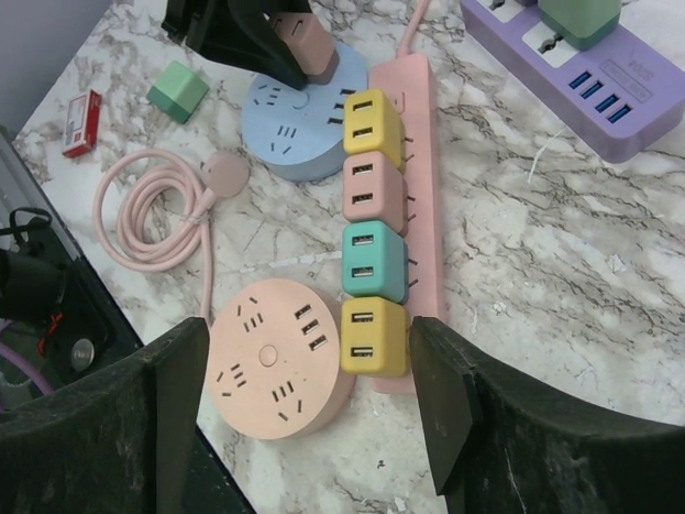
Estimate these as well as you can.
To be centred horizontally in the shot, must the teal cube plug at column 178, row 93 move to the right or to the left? right
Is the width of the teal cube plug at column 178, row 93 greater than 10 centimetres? no
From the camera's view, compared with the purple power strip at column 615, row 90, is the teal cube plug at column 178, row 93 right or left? left
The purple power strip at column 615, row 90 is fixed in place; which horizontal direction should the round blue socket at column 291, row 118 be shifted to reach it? right
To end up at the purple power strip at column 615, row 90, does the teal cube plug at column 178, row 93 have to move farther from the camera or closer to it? closer
